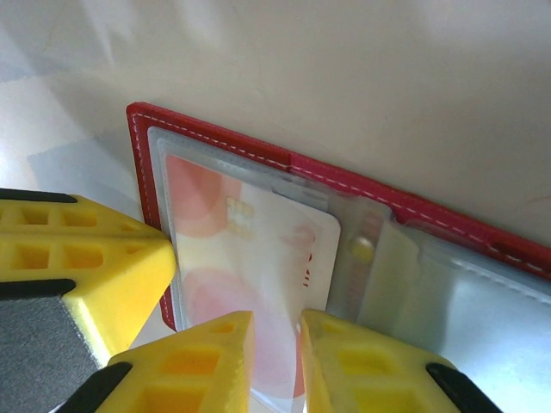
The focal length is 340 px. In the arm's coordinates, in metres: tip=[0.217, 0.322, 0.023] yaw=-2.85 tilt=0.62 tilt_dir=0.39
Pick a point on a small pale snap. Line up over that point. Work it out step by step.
Small pale snap: pixel (362, 251)
Spot straight below the gripper: (289, 315)
Offset right in the picture ≈ 0.017 m
Offset up in the picture ≈ 0.030 m
Picture right, in the arm's axes = (cos(yaw), sin(yaw)) = (cos(-2.85), sin(-2.85)) = (-0.958, -0.287)
Picture up, in the arm's axes = (-sin(yaw), cos(yaw)) = (0.287, -0.958)
Move = offset right × picture right + offset up × picture up = 0.017 × (-0.958, -0.287) + 0.030 × (0.287, -0.958) = (-0.008, -0.034) m
Target = tip + move = (0.217, 0.322) + (-0.008, -0.034) = (0.209, 0.288) m
Length of the move = √((-0.008)² + (-0.034)²) = 0.035 m
Lined up before moving (within 0.02 m)? 0.035 ≥ 0.02, so no
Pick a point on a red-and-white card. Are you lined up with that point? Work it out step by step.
Red-and-white card: pixel (258, 258)
Spot straight below the gripper: (289, 315)
Offset right in the picture ≈ -0.011 m
Offset up in the picture ≈ 0.016 m
Picture right, in the arm's axes = (cos(yaw), sin(yaw)) = (cos(-2.85), sin(-2.85)) = (-0.958, -0.287)
Picture up, in the arm's axes = (-sin(yaw), cos(yaw)) = (0.287, -0.958)
Move = offset right × picture right + offset up × picture up = -0.011 × (-0.958, -0.287) + 0.016 × (0.287, -0.958) = (0.015, -0.012) m
Target = tip + move = (0.217, 0.322) + (0.015, -0.012) = (0.232, 0.310) m
Length of the move = √(0.015² + (-0.012)²) = 0.019 m
Lined up (within 0.02 m)? 0.019 < 0.02, so yes
